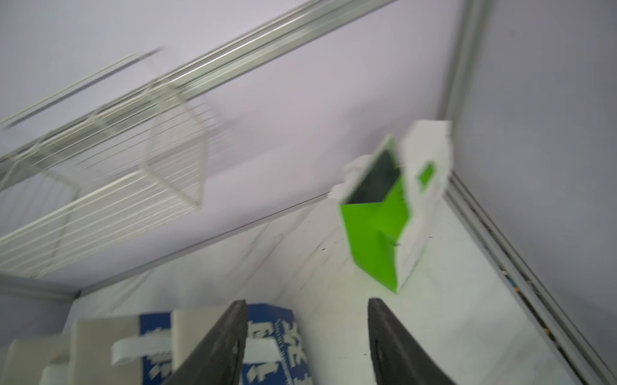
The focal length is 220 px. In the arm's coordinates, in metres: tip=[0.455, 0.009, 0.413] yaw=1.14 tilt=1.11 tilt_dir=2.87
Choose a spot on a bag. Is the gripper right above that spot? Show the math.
Bag: pixel (371, 233)
Spot straight below the gripper: (371, 344)
Error right in the picture ≈ 0.033 m
Error up in the picture ≈ 0.109 m
Picture right, in the arm's axes = (cos(yaw), sin(yaw)) = (cos(1.14), sin(1.14)) = (0.418, 0.909)
Picture up, in the arm's axes = (-sin(yaw), cos(yaw)) = (-0.909, 0.418)
Move = error right × picture right + error up × picture up = 0.033 × (0.418, 0.909) + 0.109 × (-0.909, 0.418) = (-0.085, 0.076) m
New position = tip + move = (0.455, 0.009) + (-0.085, 0.076) = (0.370, 0.085) m
Length of the move = √((-0.085)² + 0.076²) = 0.114 m
Lined up (within 0.02 m)? 0.114 ≥ 0.02, so no
